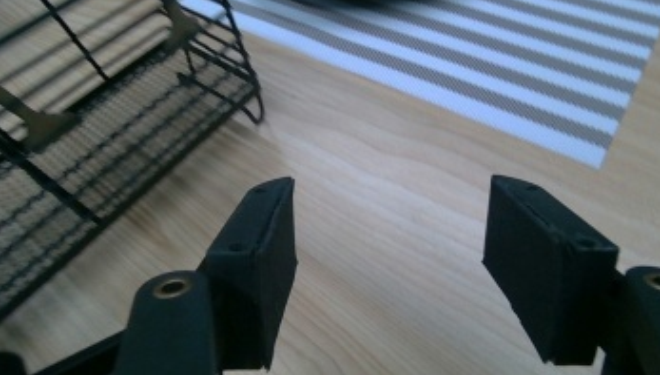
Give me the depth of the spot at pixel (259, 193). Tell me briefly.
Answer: 9.5 centimetres or so.
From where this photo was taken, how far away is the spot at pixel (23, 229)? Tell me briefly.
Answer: Somewhere near 23.8 centimetres.
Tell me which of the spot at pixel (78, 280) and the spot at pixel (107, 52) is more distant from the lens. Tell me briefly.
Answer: It would be the spot at pixel (107, 52).
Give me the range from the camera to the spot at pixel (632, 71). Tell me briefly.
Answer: 23.5 centimetres, roughly.
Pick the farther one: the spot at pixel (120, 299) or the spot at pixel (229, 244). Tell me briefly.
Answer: the spot at pixel (120, 299)
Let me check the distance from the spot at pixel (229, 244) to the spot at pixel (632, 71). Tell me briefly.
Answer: Close to 26.9 centimetres.
